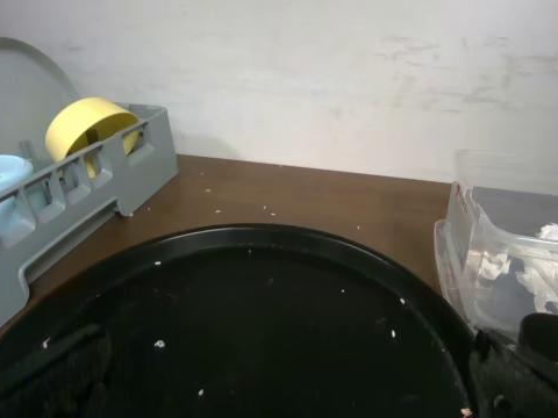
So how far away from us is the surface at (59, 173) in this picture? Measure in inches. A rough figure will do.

About 15 in

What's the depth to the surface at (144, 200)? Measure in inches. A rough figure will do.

About 21 in

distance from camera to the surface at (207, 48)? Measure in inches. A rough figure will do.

About 23 in

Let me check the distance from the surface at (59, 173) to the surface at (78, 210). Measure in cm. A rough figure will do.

About 4 cm

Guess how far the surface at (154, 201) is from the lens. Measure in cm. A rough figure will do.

About 53 cm

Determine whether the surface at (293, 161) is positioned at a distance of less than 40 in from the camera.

Yes

